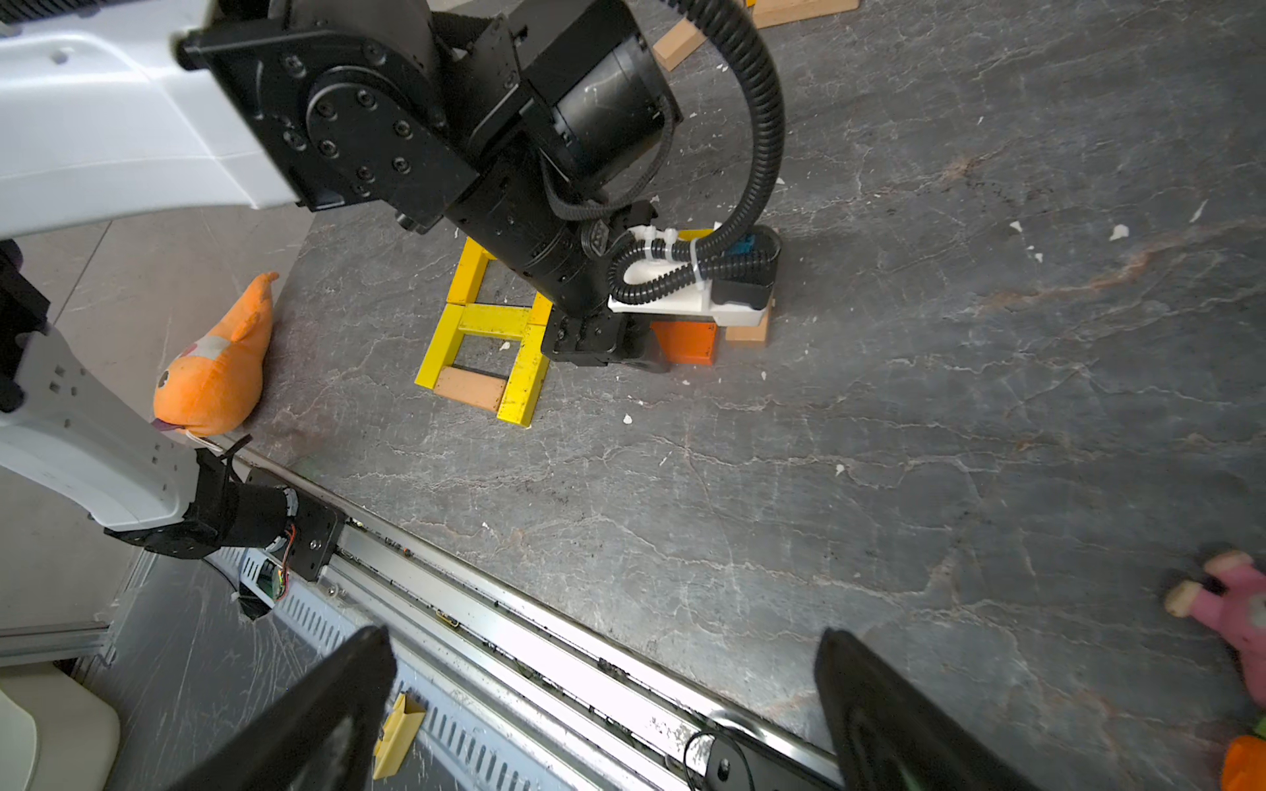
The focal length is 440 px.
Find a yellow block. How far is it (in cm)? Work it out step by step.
Pixel: (516, 410)
Opposite edges: (512, 422), (542, 325)
Size in the image = √((542 − 512)² + (422 − 325)²) = 102 px
Real size ≈ 8.9 cm
Depth = focal length × real size ÷ size in the image = 440 × 8.9 ÷ 102 = 38.4 cm
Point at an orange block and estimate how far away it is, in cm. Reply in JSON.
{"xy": [688, 339], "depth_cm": 34.9}
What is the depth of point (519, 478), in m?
0.397
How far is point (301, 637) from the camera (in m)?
0.452
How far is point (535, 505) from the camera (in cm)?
38.2
